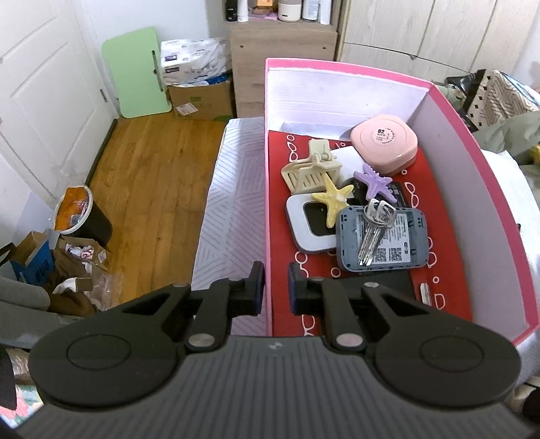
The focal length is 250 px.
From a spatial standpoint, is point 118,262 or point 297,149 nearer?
point 297,149

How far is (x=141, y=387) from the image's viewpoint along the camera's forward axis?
38 millimetres

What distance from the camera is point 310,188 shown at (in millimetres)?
234

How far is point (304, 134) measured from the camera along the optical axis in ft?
0.992

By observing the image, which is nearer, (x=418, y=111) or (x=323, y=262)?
(x=323, y=262)

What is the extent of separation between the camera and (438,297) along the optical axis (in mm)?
190

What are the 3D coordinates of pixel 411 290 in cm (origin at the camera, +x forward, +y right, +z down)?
(18.7, 11.9, 6.9)

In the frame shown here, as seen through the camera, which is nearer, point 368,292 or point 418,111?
point 368,292

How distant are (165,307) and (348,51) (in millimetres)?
1118

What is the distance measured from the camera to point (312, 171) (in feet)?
0.748

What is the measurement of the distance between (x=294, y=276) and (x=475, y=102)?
102.4 cm

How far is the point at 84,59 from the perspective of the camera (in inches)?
35.68

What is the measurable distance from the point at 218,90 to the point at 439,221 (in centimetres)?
120.1

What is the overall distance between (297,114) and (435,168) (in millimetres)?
176

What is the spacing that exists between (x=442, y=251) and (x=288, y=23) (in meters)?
1.013

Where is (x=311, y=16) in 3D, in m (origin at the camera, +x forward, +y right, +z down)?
(0.818, 0.159, -0.804)

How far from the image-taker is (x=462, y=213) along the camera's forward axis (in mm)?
200

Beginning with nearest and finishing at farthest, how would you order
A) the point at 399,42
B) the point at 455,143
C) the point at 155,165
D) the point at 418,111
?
the point at 455,143 < the point at 418,111 < the point at 399,42 < the point at 155,165

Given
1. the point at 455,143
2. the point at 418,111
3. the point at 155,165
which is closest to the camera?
the point at 455,143

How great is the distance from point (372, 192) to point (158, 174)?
1126mm

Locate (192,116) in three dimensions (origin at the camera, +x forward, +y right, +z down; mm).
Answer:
(1297, -452, -524)

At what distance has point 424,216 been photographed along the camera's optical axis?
0.218 meters

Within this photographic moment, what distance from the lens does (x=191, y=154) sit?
119.7cm
